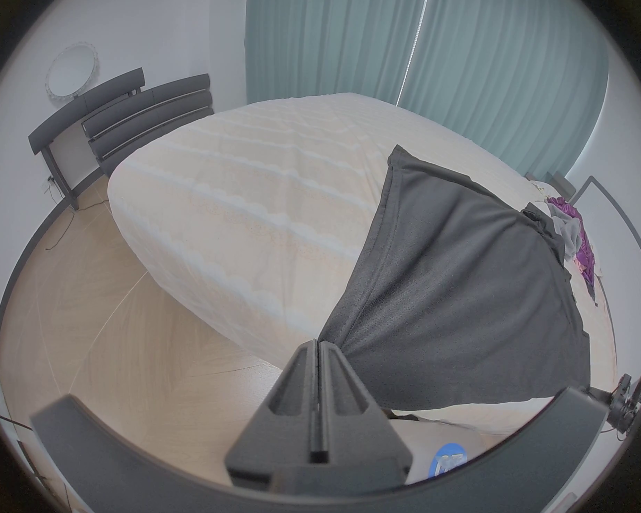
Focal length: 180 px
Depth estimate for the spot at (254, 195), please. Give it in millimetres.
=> About 190 millimetres.
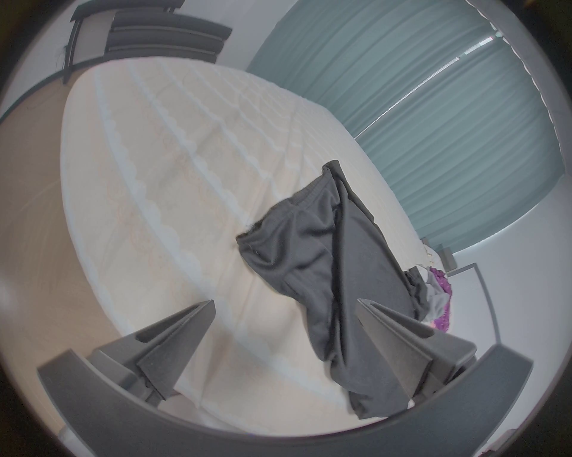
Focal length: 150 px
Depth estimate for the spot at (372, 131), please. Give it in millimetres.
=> About 1176 millimetres.
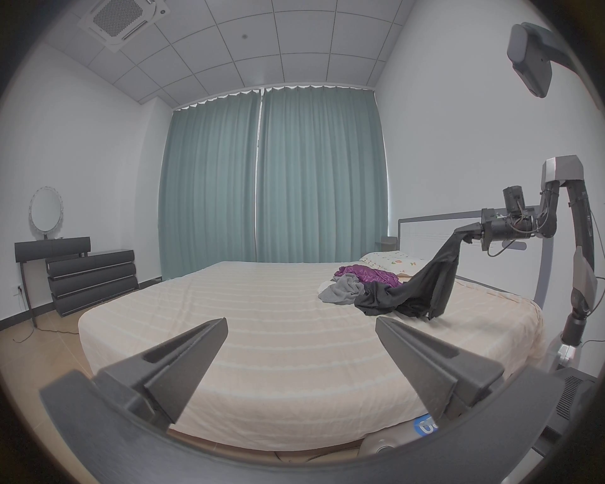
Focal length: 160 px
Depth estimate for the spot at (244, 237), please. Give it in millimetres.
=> About 1987 millimetres.
